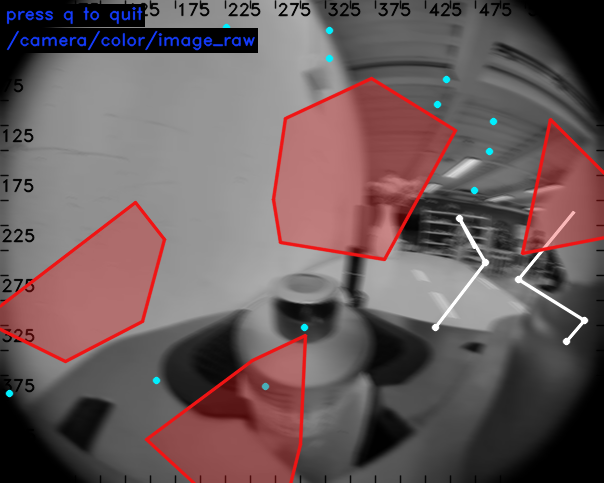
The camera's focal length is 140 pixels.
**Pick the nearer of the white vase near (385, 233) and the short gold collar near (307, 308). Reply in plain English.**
The short gold collar is closest.

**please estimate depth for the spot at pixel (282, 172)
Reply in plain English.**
The depth is 23.6 cm.

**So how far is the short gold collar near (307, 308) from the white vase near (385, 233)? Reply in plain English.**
Roughly 53.4 cm.

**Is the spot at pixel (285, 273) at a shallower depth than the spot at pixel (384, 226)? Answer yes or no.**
yes

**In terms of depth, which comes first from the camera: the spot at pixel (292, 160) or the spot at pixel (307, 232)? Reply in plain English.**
The spot at pixel (292, 160) is in front.

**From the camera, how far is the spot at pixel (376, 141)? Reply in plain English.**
Close to 228.2 cm.

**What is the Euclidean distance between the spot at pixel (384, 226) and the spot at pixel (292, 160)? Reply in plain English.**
I'd say 41.7 cm.

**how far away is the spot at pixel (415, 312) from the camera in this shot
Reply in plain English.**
That's 17.7 cm.

